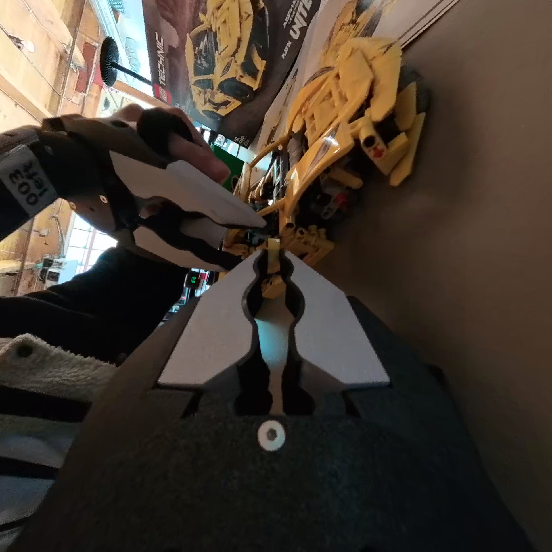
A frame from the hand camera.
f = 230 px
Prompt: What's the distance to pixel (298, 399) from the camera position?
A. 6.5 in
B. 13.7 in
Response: A. 6.5 in

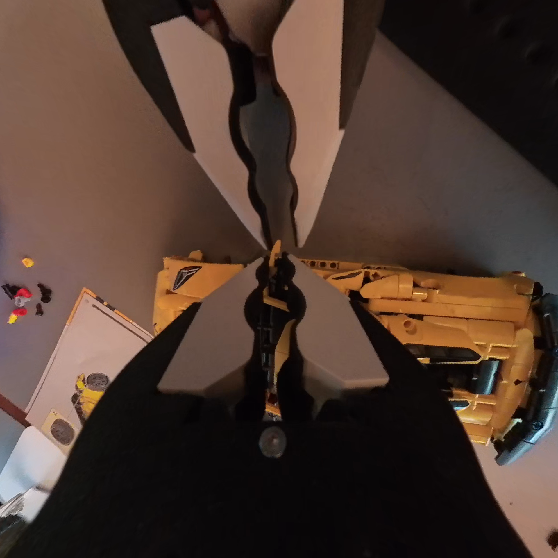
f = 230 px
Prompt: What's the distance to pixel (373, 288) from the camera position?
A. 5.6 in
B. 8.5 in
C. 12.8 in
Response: A. 5.6 in

